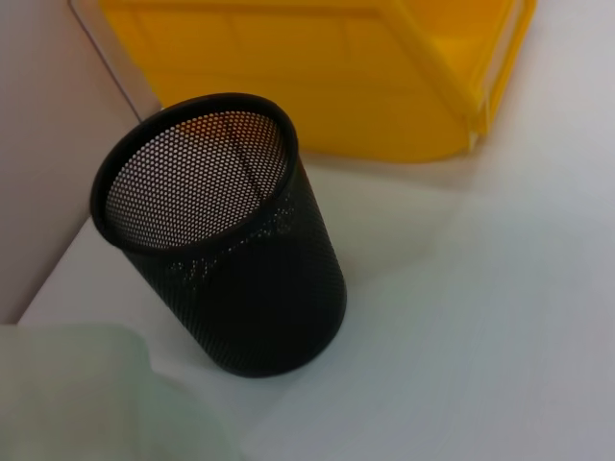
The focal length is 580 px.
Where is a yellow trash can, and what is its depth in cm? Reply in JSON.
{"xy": [318, 87], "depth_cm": 30.3}
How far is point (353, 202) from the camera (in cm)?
32.7
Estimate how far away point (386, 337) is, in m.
0.270
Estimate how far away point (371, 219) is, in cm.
31.6
